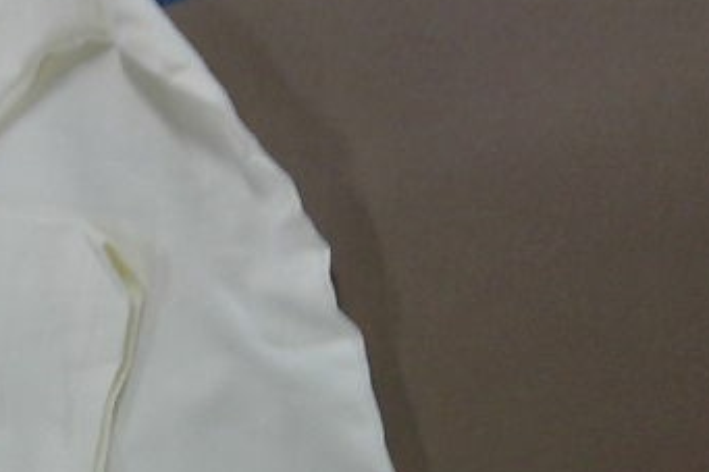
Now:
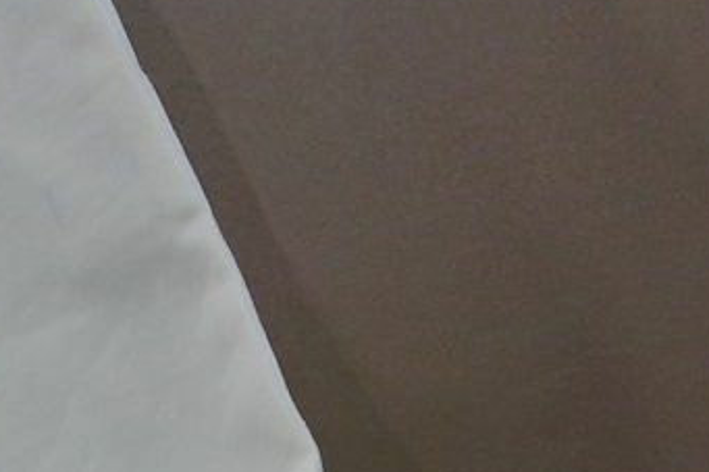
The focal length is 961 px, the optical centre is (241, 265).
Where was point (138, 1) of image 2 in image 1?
out of view
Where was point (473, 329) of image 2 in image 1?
out of view
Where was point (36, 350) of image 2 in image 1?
out of view
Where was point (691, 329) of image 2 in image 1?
out of view
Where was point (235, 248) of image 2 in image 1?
out of view
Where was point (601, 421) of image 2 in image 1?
out of view
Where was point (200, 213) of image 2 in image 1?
out of view
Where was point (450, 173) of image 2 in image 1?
out of view
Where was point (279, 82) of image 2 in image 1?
out of view
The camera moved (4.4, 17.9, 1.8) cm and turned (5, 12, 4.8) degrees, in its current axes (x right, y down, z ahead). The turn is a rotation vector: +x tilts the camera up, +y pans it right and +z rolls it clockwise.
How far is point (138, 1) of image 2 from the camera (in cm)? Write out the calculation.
Same point in image 1: out of view, so can't triangulate
Estimated depth ≈ 21.5 cm
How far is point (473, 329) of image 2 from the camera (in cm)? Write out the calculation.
Same point in image 1: out of view, so can't triangulate
Estimated depth ≈ 19.2 cm
